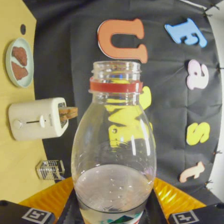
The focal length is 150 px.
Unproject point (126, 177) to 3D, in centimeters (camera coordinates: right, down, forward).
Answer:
(0.9, 4.4, 8.4)

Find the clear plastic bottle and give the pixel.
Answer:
(113, 149)

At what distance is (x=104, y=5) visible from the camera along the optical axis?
70.8cm

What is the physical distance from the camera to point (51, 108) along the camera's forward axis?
1.330 ft

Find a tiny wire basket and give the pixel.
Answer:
[51, 169]

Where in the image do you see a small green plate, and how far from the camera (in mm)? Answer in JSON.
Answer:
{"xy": [19, 62], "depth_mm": 478}

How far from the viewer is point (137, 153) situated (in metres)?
0.09

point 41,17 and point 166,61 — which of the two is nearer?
point 41,17

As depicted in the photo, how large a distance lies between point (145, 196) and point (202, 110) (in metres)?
1.19

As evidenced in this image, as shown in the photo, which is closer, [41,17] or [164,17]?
[41,17]

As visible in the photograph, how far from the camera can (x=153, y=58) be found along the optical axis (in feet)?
2.85

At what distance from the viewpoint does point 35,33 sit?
0.66m

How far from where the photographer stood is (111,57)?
78.7 cm

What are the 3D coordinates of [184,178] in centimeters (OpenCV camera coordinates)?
(62.9, 65.5, 111.0)

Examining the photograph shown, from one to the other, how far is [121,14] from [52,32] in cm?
42.7

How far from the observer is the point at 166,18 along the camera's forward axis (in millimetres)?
855

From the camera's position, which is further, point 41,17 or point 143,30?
point 143,30

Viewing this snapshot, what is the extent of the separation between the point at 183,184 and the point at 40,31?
5.499ft

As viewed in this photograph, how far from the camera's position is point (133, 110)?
0.09 meters

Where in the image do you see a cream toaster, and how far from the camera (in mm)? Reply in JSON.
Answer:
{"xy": [37, 119], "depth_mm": 394}

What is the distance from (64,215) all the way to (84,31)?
0.88 meters
